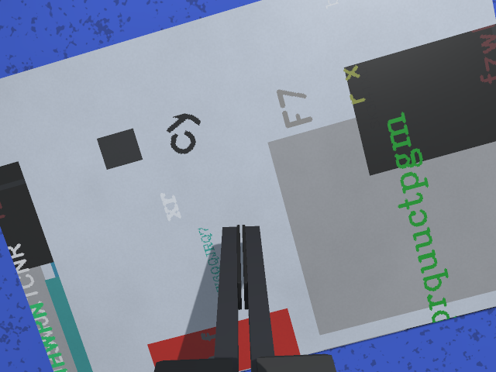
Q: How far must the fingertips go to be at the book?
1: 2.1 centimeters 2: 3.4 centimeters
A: 2
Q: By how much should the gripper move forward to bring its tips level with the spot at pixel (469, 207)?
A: 0.7 centimeters
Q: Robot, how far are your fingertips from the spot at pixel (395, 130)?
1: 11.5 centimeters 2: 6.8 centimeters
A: 2
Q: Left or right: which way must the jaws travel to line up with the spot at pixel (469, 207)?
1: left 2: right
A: 2
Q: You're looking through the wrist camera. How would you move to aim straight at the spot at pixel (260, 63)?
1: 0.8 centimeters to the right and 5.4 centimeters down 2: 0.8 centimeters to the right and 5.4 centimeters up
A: 2
